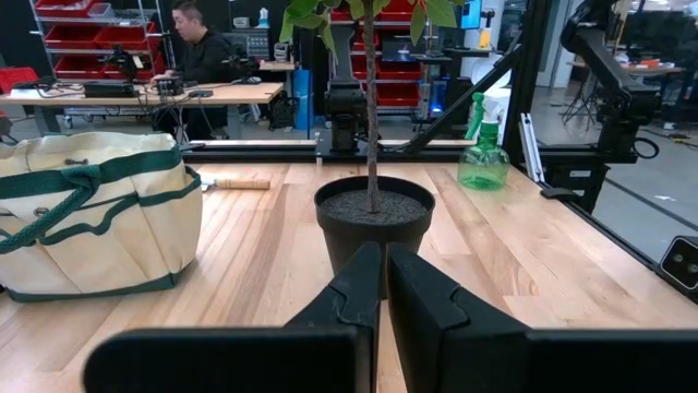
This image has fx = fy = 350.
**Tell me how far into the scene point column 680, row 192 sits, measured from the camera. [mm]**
2503 millimeters

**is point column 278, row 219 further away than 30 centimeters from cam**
yes

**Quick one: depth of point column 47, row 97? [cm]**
187.9 centimeters

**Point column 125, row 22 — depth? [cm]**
405.9 centimeters

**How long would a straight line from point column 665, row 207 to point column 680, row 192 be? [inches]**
15.1 inches

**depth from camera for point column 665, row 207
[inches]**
89.9 inches

